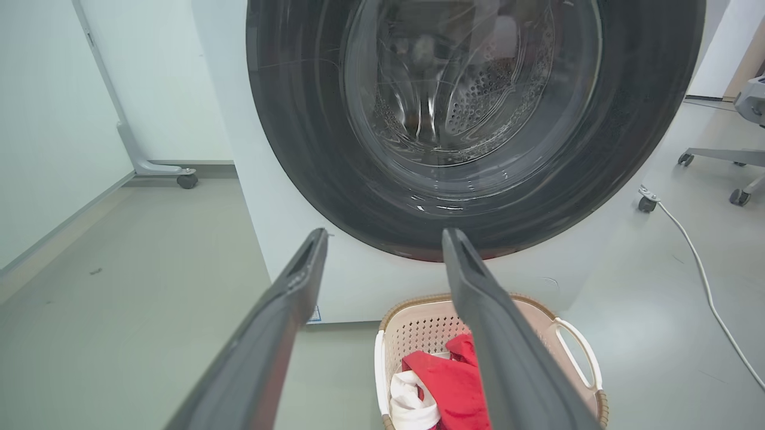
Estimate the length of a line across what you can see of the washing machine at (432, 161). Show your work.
Actual span ~ 54.0 cm
Edge pixels: (235, 161), (646, 161)
Span in the image = 646 - 235 = 411 px
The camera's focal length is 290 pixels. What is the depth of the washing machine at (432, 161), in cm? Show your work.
Depth = focal length * actual span / span in the image = 290 * 54.0 / 411 = 38.1 cm
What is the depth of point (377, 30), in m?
0.309
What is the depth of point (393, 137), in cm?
39.5
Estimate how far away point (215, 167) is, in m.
1.110
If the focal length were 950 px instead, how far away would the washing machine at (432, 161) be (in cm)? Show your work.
Depth = focal length * actual span / span in the image = 950 * 54.0 / 411 = 124.8 cm
